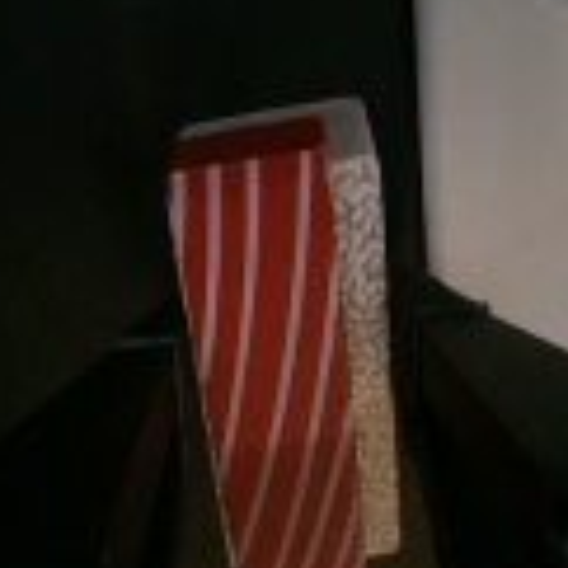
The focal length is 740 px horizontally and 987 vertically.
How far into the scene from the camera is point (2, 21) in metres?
0.12

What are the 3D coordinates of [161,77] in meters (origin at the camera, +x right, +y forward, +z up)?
(-0.021, 0.126, 0.027)

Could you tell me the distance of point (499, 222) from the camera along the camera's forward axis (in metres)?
0.14

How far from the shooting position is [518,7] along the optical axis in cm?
12.1

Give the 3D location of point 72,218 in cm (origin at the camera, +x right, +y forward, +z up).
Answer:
(-4.0, 13.8, 0.9)

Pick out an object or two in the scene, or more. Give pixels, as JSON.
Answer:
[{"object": "salmon sushi", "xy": [284, 363]}]

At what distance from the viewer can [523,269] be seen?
14.3 centimetres

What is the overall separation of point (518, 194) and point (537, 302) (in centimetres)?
1.9

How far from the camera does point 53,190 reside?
5.34 inches

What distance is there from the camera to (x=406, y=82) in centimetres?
12.6

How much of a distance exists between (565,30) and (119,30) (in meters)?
0.08

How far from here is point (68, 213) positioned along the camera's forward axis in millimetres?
138

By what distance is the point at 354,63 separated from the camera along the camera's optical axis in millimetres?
125
